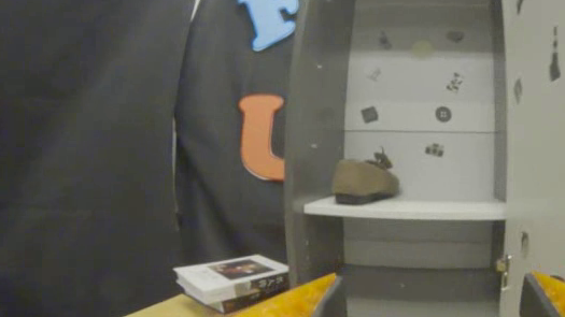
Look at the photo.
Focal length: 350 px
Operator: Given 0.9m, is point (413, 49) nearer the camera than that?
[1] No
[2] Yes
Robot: [2] Yes
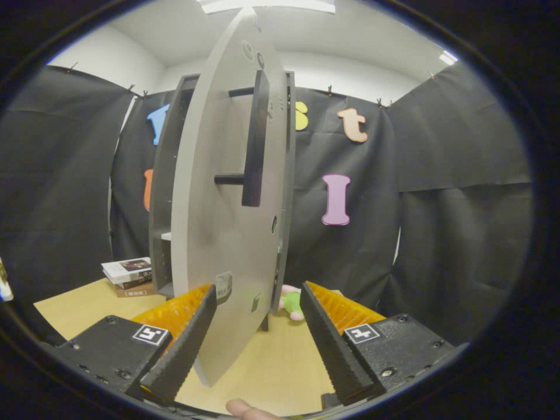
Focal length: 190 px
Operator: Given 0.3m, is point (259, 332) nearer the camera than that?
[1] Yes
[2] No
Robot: [2] No
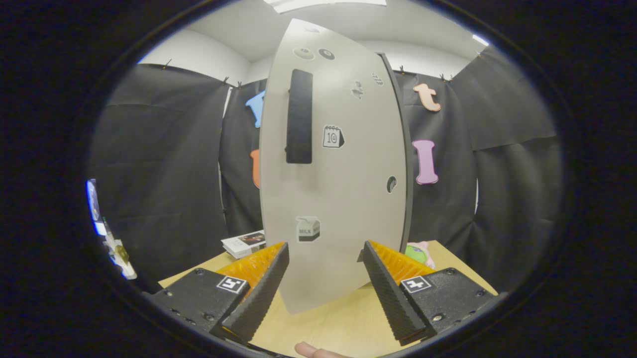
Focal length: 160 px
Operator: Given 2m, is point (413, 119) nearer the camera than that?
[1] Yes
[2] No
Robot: [1] Yes
